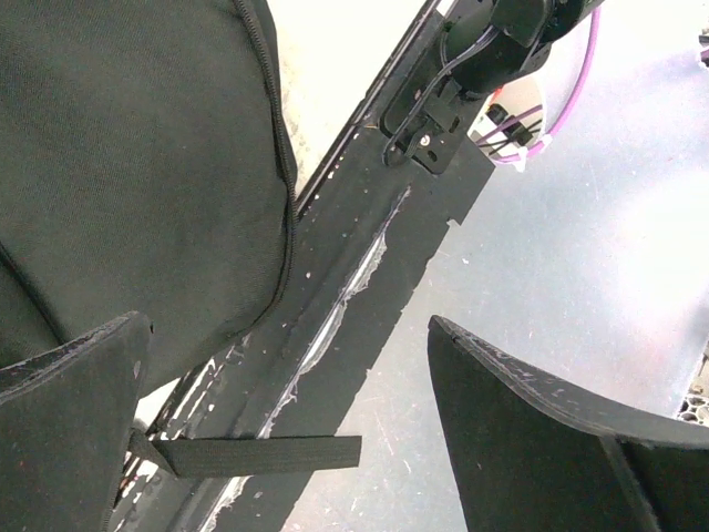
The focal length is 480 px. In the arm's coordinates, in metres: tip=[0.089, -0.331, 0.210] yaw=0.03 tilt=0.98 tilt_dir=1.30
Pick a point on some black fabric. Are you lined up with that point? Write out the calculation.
Black fabric: at (39, 166)
Where the gripper would land if it went straight down: (202, 304)
Offset right in the picture: about -0.085 m
Offset up in the picture: about 0.073 m
Picture right, in the arm's axes = (cos(yaw), sin(yaw)) = (cos(0.03), sin(0.03)) = (1.000, 0.030)
Picture up, in the arm's axes = (-sin(yaw), cos(yaw)) = (-0.030, 1.000)
Move = offset right * picture right + offset up * picture up = -0.085 * (1.000, 0.030) + 0.073 * (-0.030, 1.000) = (-0.087, 0.070) m
Target = tip + move = (0.089, -0.331) + (-0.087, 0.070) = (0.002, -0.261) m
Length of the move = sqrt((-0.087)^2 + 0.070^2) = 0.112 m
Lined up (within 0.02 m)? 0.112 >= 0.02, so no
